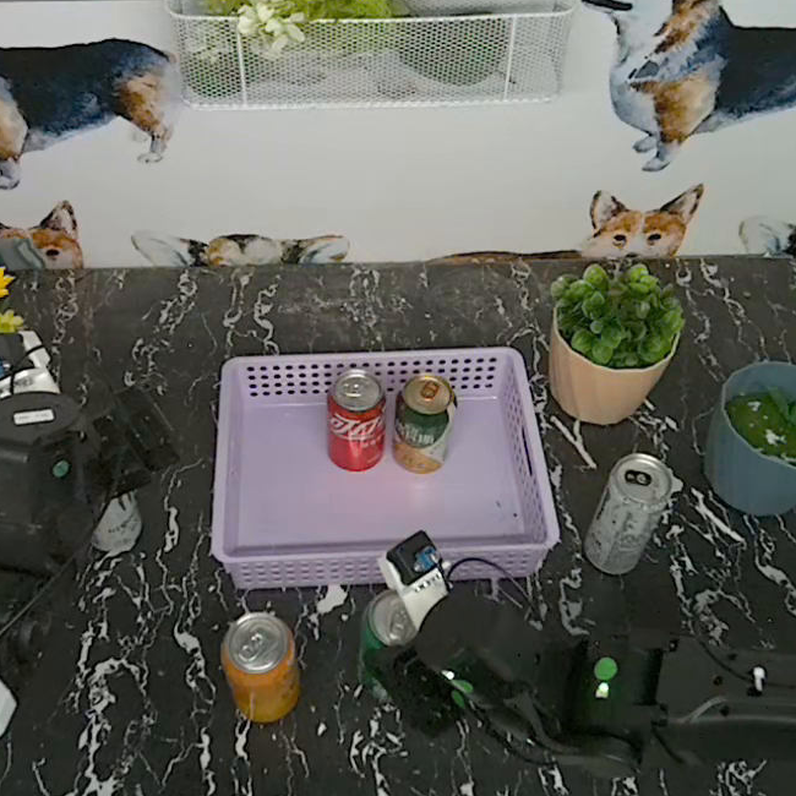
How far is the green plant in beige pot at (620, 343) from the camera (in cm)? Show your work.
True size ≈ 18.2 cm
Edge pixels: (616, 264), (624, 422)
Size in the image = √((624 - 616)² + (422 - 264)²) = 158 px
Focal length ≈ 910 px
Distance = focal length × true size / size in the image = 910 × 18.2 / 158 = 104.8 cm
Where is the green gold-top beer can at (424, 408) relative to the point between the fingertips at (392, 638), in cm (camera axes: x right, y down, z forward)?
4.1, -19.3, 14.8
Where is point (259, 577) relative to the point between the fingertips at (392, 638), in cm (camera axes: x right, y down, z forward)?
-12.9, -2.6, 11.0
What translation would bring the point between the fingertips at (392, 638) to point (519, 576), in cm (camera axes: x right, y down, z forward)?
13.7, -2.2, 13.1
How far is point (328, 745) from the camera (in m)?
0.847
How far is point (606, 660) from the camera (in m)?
0.595
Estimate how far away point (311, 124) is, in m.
1.114
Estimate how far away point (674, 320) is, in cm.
99.8
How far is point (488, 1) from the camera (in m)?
0.954
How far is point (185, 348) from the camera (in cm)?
116.0
